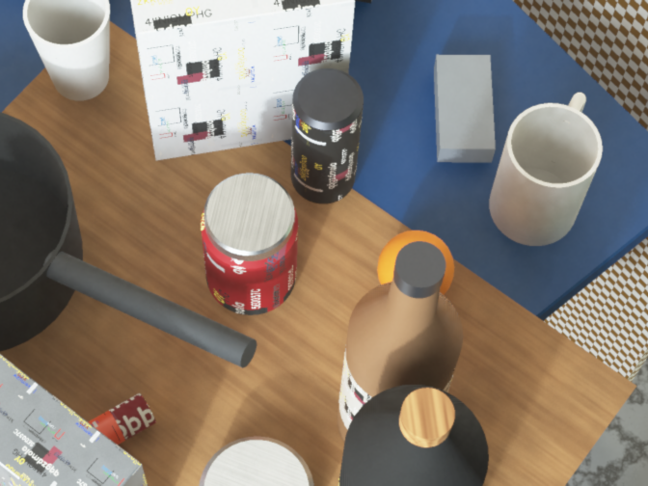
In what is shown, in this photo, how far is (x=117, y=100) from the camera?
130.2cm

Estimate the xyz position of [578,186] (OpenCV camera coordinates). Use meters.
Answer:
(0.190, -0.042, 1.170)

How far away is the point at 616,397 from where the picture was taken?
1208mm

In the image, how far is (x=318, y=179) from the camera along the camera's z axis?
48.22 inches

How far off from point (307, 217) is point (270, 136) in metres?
0.075

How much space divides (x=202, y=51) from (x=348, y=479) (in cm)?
36.1

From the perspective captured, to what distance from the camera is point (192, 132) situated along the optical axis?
1.248 meters

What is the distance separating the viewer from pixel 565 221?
1.229 meters

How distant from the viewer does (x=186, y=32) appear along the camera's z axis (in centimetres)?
111.1

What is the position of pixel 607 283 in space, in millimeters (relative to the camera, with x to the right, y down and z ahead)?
(317, 45, 1753)

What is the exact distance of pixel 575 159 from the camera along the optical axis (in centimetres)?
123.9

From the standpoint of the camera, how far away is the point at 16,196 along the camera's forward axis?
4.130 ft

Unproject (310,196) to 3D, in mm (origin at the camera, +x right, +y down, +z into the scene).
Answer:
(-11, -38, 1256)

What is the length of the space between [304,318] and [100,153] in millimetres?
222

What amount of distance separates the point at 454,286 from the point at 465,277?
0.012 m

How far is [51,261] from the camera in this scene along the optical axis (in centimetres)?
113.8
